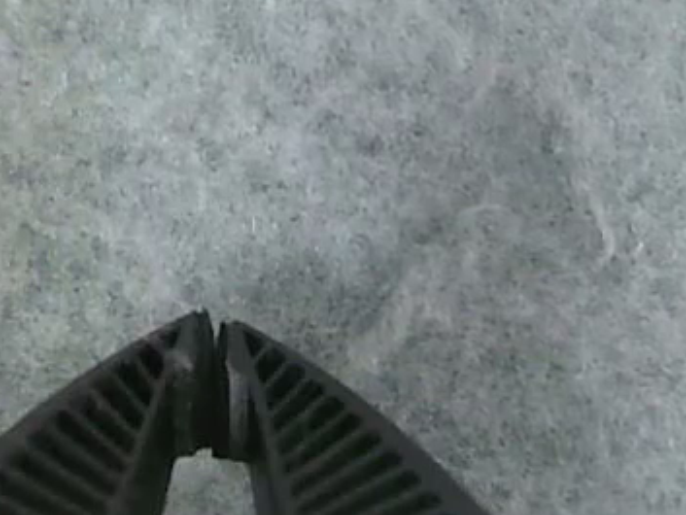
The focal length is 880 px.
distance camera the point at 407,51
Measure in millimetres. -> 182 mm
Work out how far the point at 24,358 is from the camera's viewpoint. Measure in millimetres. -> 149 mm
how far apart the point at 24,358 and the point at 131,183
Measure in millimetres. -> 36 mm
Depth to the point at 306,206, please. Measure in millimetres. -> 172 mm
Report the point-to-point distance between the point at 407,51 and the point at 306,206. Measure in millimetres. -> 40 mm
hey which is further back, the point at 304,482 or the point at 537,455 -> the point at 537,455
